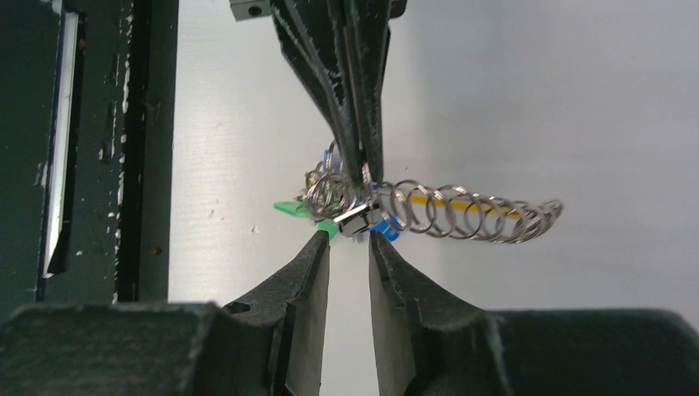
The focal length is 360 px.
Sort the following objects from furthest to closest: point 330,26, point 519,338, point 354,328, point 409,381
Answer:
point 354,328, point 330,26, point 409,381, point 519,338

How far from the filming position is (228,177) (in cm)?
29.8

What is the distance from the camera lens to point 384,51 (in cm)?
12.9

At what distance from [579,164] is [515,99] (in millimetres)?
77

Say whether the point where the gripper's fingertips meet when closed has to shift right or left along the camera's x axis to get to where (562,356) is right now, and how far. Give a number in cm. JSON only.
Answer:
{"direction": "right", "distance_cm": 2.1}

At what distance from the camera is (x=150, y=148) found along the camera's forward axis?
12.49 inches

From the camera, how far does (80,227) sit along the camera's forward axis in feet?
0.946

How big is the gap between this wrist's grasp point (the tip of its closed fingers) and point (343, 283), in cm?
14.6

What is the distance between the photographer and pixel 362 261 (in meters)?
0.288

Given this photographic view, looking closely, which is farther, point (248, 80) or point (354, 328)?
point (248, 80)

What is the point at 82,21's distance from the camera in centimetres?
31.6

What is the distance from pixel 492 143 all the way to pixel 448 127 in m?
0.040

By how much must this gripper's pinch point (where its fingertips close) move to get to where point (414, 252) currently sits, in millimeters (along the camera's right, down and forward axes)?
(52, 27, 140)

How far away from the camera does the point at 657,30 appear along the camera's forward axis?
1.044ft

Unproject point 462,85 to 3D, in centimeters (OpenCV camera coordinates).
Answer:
(9.6, -9.9, 31.1)

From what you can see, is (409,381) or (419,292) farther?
(419,292)

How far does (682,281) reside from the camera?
11.28 inches

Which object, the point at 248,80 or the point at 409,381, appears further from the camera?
the point at 248,80

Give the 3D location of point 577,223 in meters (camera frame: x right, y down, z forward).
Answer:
(0.187, 0.021, 0.293)

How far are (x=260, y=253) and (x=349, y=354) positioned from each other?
10.7 centimetres

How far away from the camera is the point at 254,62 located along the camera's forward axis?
313 mm

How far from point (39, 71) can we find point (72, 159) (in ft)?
0.283

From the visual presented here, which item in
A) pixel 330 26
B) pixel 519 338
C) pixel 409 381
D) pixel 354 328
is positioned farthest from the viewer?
pixel 354 328

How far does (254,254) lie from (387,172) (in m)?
0.129

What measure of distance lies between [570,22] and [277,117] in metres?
0.279

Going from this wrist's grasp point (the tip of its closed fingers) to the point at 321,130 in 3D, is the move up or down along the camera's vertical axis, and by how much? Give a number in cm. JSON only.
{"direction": "up", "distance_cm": 7.5}

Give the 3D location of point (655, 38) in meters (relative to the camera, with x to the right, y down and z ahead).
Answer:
(0.274, -0.145, 0.317)
